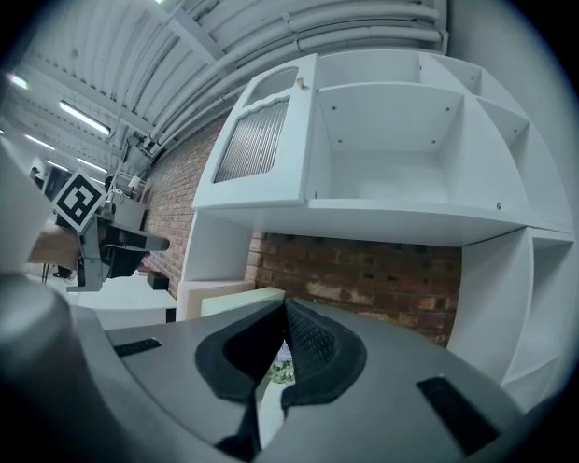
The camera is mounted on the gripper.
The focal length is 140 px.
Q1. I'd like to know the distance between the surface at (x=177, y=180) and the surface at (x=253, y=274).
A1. Approximately 136.4cm.

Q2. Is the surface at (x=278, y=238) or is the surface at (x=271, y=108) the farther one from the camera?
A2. The surface at (x=278, y=238).

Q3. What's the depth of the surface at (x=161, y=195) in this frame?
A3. Approximately 135.0cm.

